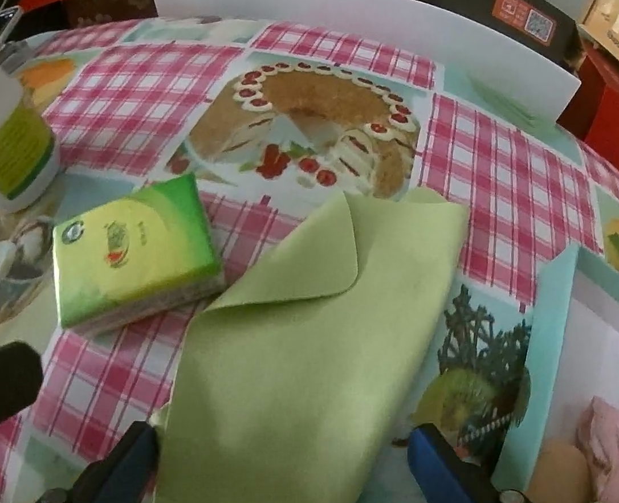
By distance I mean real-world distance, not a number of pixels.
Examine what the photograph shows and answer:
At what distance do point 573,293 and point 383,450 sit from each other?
11.9cm

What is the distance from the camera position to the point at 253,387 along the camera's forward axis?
110 millimetres

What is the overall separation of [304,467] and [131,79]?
0.795ft

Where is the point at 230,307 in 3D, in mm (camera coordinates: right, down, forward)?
(-28, 20, 123)

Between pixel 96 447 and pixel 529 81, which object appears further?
pixel 529 81

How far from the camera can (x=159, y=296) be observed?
0.360 ft

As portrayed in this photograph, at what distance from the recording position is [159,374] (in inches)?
4.36

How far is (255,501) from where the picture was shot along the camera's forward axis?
91mm

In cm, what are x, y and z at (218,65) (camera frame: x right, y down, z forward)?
(-5.4, -12.2, 19.7)

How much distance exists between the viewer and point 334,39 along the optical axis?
219mm

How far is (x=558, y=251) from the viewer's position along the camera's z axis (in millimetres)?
153

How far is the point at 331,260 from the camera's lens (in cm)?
13.2

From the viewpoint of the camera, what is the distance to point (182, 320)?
0.399ft

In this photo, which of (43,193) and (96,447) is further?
(43,193)

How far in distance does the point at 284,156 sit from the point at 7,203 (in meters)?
0.15

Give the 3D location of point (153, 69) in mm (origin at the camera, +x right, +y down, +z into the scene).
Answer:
(-99, -130, 198)

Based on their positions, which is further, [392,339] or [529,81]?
[529,81]

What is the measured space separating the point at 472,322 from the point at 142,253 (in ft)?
0.42

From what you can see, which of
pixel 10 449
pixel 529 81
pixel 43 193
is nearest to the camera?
pixel 10 449

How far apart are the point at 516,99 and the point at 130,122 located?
0.26 meters

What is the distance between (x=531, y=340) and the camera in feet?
0.40

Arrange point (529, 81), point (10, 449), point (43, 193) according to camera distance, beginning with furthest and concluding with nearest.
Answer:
1. point (529, 81)
2. point (43, 193)
3. point (10, 449)

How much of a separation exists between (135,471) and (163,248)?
0.239ft
